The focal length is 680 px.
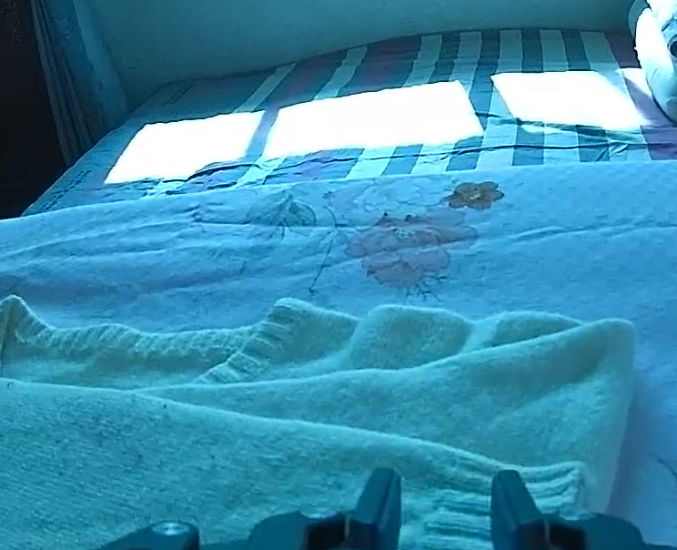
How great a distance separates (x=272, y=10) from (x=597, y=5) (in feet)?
2.829

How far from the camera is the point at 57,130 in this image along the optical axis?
192.4cm

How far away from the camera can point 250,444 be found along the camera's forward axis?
0.653 ft

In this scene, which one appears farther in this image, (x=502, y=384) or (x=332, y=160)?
(x=332, y=160)

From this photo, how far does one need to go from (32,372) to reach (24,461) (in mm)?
65

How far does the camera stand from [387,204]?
340mm

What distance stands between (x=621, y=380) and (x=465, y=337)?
61 millimetres

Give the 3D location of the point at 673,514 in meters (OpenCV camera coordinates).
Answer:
(0.088, 0.064, 0.157)

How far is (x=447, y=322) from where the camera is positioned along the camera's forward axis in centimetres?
24.0

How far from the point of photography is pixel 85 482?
0.208 meters

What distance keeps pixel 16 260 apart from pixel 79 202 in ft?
3.017

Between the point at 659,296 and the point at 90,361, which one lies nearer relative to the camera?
the point at 659,296

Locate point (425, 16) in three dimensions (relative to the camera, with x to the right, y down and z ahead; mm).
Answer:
(210, -683, 1693)

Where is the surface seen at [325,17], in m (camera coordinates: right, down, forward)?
(-0.053, -0.696, 1.754)

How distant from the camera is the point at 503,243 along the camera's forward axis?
285 mm

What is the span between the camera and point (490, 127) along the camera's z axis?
3.698 ft

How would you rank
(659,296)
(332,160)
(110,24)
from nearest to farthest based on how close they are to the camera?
(659,296) → (332,160) → (110,24)

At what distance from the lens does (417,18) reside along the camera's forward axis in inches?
66.85

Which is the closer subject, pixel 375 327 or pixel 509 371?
pixel 509 371

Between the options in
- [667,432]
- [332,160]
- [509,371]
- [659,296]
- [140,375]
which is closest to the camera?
[667,432]

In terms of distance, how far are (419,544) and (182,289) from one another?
204 mm

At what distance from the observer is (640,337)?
0.217 metres

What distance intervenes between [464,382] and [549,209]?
4.93 inches
